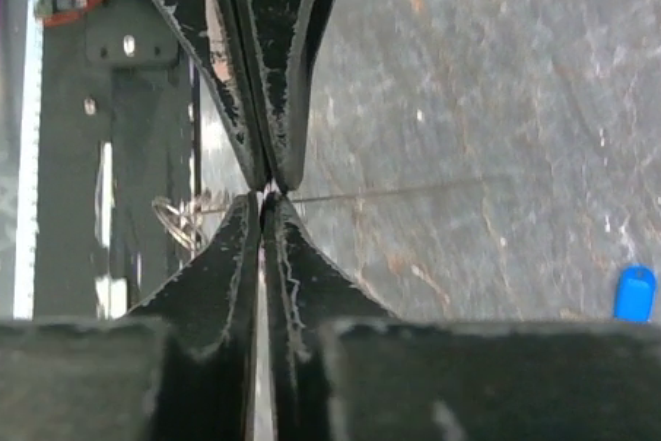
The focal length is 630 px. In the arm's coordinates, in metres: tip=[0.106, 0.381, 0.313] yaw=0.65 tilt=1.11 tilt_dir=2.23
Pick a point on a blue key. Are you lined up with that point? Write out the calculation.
Blue key: at (635, 286)
Where the gripper would land if it went straight down: (275, 255)
Error right in the image ≈ 0.243 m
Error up in the image ≈ -0.022 m
Image right, in the arm's axes = (cos(yaw), sin(yaw)) = (cos(0.65), sin(0.65)) = (0.796, 0.605)
Image up, in the arm's axes = (-sin(yaw), cos(yaw)) = (-0.605, 0.796)
Move = error right · image right + error up · image up = 0.243 · (0.796, 0.605) + (-0.022) · (-0.605, 0.796) = (0.207, 0.130) m
New position = tip + move = (0.106, 0.381) + (0.207, 0.130) = (0.313, 0.511) m
Length of the move = √(0.207² + 0.130²) = 0.244 m
Lined up (within 0.02 m)? 0.244 ≥ 0.02, so no
